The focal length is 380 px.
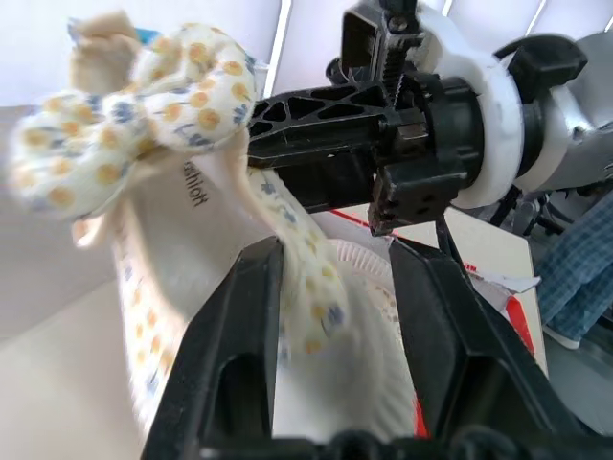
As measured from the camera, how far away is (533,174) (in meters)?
0.159

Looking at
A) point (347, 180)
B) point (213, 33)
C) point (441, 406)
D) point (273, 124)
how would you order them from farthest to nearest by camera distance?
point (347, 180) > point (273, 124) > point (213, 33) > point (441, 406)

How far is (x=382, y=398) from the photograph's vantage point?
0.114 m

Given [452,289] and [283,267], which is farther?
[283,267]

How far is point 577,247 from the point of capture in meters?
1.275

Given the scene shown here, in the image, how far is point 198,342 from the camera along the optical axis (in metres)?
0.067

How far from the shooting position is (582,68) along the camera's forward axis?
149mm

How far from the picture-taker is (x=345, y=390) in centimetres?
10.7

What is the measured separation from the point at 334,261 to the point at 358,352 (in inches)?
1.09

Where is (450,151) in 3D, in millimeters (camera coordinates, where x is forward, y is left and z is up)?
(136, -52, 28)

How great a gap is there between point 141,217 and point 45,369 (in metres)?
0.200

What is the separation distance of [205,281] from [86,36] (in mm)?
80

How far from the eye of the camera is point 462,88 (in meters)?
0.140

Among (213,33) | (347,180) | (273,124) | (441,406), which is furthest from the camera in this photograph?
(347,180)

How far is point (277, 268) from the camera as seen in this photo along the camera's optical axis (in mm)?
94

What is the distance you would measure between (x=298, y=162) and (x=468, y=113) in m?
0.066

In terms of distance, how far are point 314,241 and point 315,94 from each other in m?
0.054

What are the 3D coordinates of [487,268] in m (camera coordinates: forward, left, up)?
(0.531, -0.255, -0.054)

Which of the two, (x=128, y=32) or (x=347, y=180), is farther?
(x=347, y=180)

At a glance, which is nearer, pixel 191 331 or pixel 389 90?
pixel 191 331

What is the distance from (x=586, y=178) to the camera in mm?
161

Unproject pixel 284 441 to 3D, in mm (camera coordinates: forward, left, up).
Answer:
(56, 3, -31)

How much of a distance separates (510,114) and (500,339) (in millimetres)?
101
